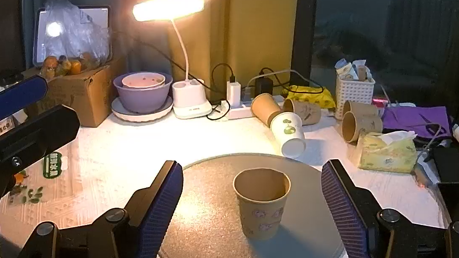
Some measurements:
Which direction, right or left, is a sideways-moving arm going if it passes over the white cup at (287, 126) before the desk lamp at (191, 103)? left
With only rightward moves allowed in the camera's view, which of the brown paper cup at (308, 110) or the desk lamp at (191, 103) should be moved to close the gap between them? the desk lamp
